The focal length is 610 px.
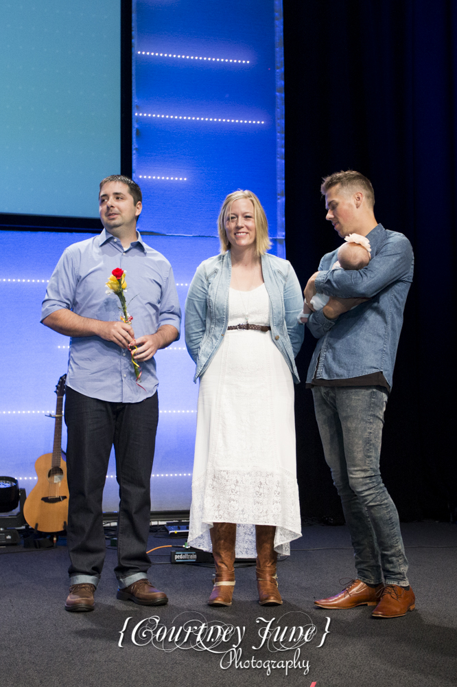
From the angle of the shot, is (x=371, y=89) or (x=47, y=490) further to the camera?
(x=371, y=89)

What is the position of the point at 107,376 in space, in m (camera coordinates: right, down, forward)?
(-0.50, 0.14, 2.48)

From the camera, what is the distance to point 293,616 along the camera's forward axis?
2.19 m

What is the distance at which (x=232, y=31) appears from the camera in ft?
14.7

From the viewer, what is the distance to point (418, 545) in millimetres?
3457

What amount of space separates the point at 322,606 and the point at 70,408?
1.25 meters

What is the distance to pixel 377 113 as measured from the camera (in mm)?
4375

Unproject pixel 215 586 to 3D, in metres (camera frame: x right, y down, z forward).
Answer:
(-0.05, 0.96, 2.39)

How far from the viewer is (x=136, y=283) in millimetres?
2611

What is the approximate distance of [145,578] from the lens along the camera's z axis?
7.98ft

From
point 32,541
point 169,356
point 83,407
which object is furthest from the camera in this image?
point 169,356

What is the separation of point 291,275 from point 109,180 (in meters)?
0.89

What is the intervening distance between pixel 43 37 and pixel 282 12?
1.73 m

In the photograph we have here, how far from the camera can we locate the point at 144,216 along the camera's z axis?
4234 millimetres

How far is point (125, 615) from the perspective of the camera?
87.0 inches

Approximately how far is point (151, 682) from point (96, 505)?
0.87 meters

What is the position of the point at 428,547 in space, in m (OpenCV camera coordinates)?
(1.13, 1.15, 3.41)

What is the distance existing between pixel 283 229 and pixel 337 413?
7.52 feet

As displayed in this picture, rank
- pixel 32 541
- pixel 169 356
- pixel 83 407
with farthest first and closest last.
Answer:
pixel 169 356
pixel 32 541
pixel 83 407

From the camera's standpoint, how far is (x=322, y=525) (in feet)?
13.4

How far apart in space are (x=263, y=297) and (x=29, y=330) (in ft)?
6.96

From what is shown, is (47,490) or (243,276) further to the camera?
(47,490)
